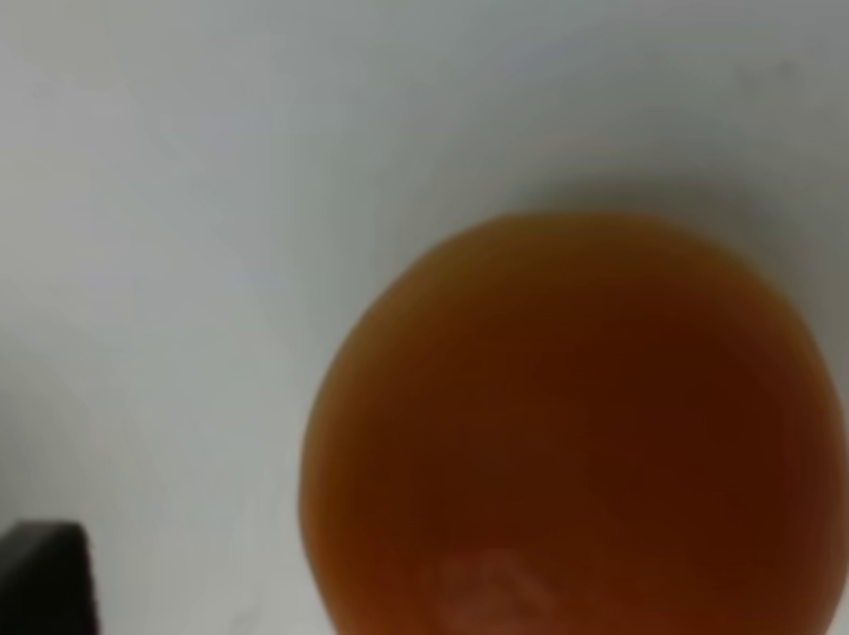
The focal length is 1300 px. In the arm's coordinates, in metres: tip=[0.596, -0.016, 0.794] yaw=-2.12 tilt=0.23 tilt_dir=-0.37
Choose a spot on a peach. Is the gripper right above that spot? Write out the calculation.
Peach: at (575, 476)
Where the gripper would land: (555, 499)
Error right in the picture ≈ 0.002 m
Error up in the picture ≈ 0.002 m
Picture right, in the arm's axes = (cos(yaw), sin(yaw)) = (cos(-2.12), sin(-2.12)) = (-0.522, -0.853)
Picture up, in the arm's axes = (-sin(yaw), cos(yaw)) = (0.853, -0.522)
Move = error right × picture right + error up × picture up = 0.002 × (-0.522, -0.853) + 0.002 × (0.853, -0.522) = (0.001, -0.003) m
New position = tip + move = (0.596, -0.016) + (0.001, -0.003) = (0.597, -0.019) m
Length of the move = √(0.001² + (-0.003)²) = 0.003 m
Lined up (within 0.02 m)? 0.003 < 0.02, so yes
